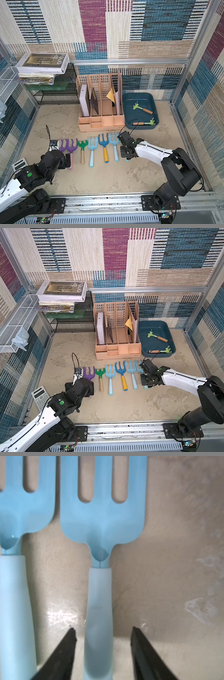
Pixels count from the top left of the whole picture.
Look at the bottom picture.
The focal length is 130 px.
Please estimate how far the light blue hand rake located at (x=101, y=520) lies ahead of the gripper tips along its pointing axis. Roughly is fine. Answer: 0.04 m.
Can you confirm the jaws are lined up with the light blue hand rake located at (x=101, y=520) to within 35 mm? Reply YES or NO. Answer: NO.
